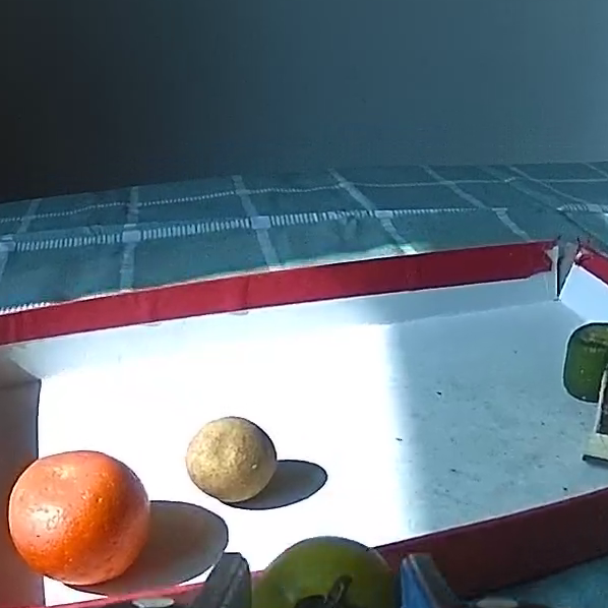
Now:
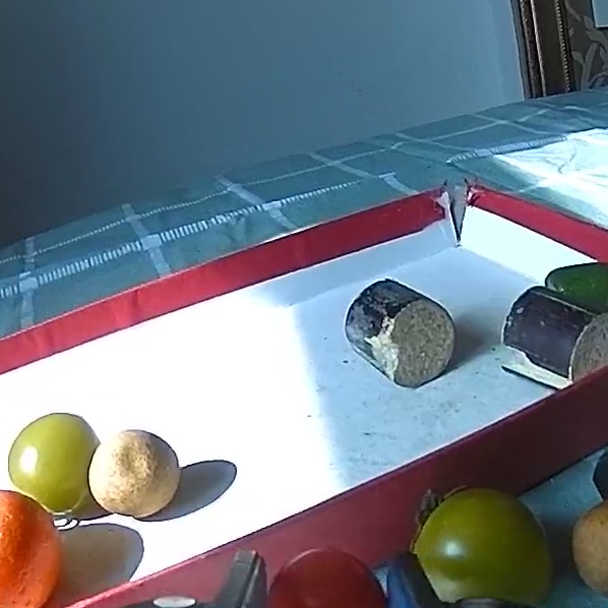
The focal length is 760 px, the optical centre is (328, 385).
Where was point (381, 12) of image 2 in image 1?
[514, 39]
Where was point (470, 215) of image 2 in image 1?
[574, 273]
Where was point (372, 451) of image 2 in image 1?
[456, 489]
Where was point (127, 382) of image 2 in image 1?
[228, 367]
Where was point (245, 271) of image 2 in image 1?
[354, 282]
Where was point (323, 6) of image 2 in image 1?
[459, 20]
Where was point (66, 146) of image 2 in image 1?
[178, 100]
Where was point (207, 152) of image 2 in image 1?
[316, 136]
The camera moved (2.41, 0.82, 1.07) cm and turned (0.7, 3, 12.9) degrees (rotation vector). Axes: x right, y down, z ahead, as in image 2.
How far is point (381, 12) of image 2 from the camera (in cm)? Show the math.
Same point in image 1: (514, 39)
Lens distortion: too large to triangulate
Depth by eye: about 108.1 cm
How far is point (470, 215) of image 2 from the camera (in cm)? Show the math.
Same point in image 1: (574, 273)
Lens distortion: too large to triangulate
Depth by eye: about 39.8 cm
